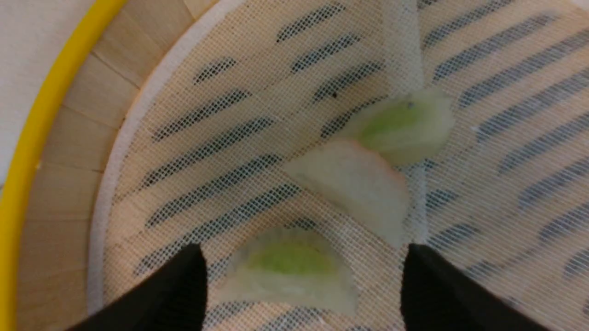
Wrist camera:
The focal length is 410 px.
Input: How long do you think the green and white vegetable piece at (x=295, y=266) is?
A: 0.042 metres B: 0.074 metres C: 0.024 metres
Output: A
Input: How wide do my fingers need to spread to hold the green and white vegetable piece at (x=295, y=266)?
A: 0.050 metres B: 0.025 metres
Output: B
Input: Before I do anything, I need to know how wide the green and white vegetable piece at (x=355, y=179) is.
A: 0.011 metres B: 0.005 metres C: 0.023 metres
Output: C
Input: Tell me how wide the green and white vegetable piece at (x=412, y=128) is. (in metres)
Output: 0.024 metres
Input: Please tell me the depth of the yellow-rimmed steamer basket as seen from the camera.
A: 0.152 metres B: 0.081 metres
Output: A
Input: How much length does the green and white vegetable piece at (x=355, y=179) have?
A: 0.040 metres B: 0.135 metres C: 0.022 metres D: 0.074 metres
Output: A
